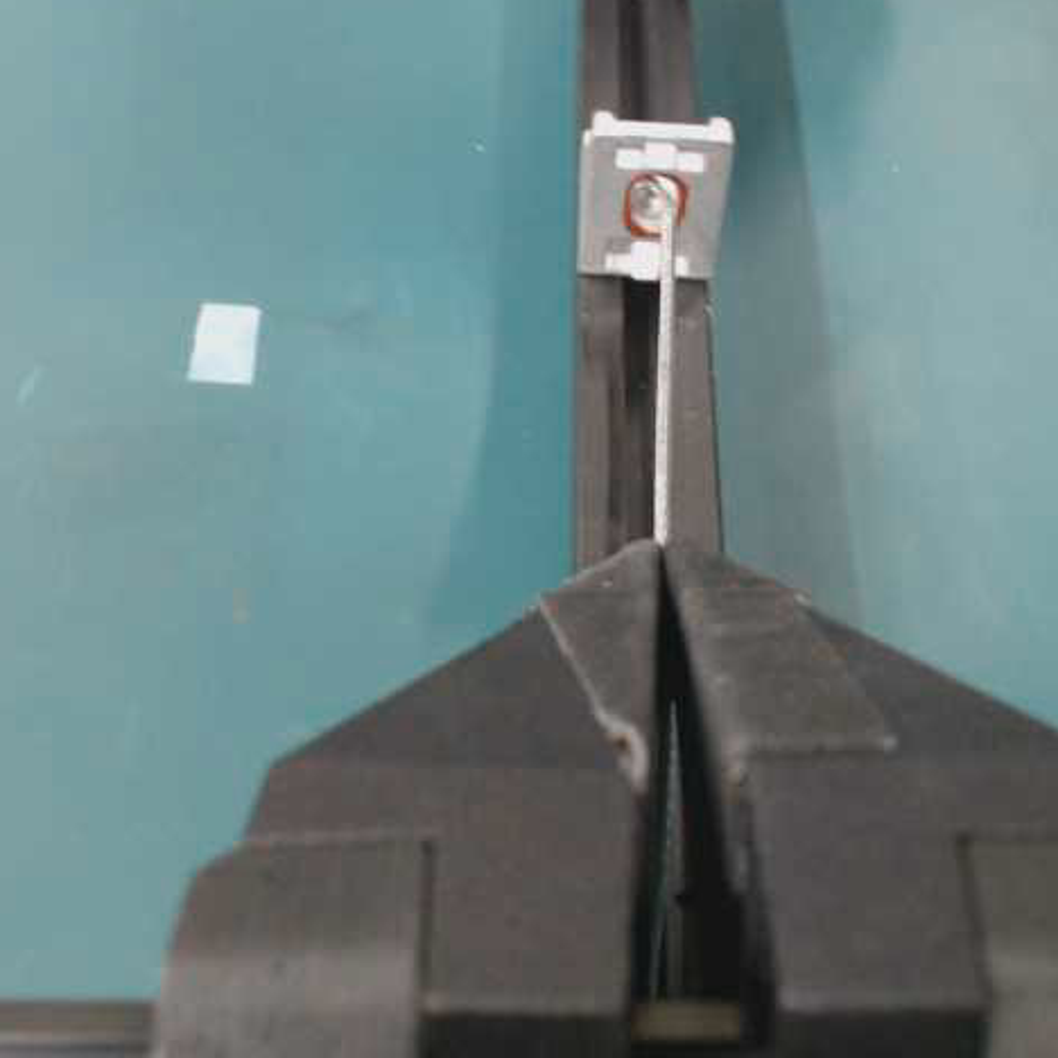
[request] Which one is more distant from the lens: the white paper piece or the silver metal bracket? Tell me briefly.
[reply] The white paper piece is further.
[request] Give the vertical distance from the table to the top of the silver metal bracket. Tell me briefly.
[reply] It reaches 0.065 m.
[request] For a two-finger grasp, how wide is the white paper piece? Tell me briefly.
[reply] Close to 0.011 m.
